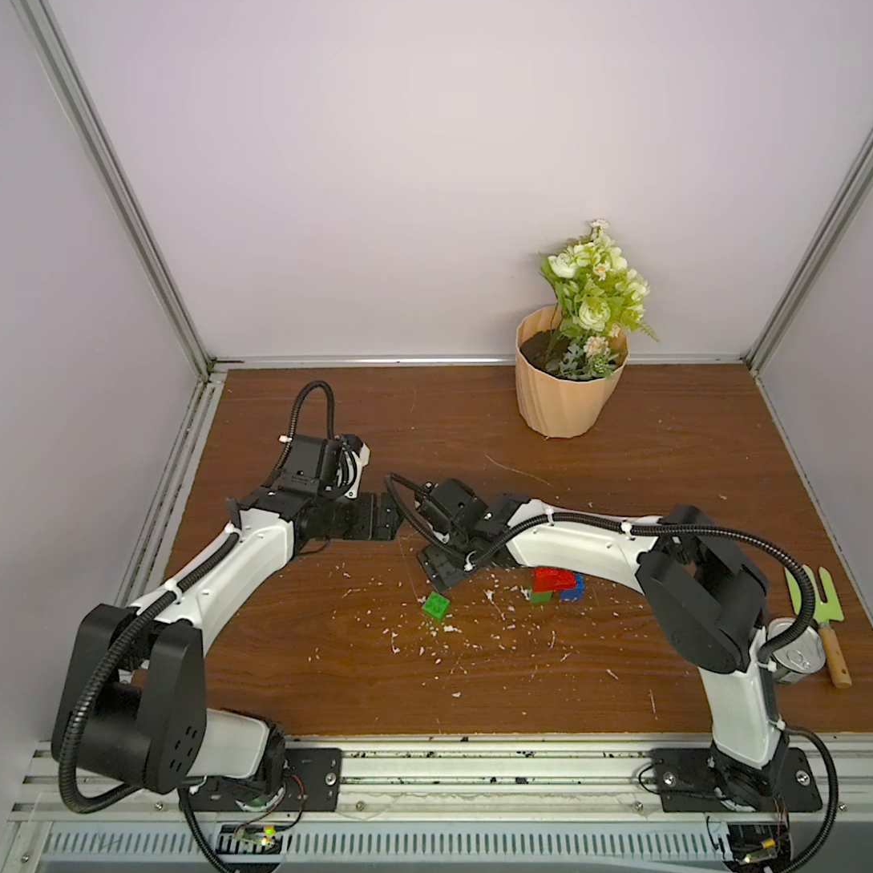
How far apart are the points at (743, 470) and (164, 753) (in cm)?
99.0
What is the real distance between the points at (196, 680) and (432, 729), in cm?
44.2
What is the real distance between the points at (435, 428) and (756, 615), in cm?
68.7
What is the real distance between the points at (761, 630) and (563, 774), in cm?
36.9
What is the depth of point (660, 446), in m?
1.107
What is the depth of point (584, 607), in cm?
89.5
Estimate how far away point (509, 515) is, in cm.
66.9
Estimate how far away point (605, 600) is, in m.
0.906
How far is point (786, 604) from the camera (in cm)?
89.9
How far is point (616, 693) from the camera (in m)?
0.817
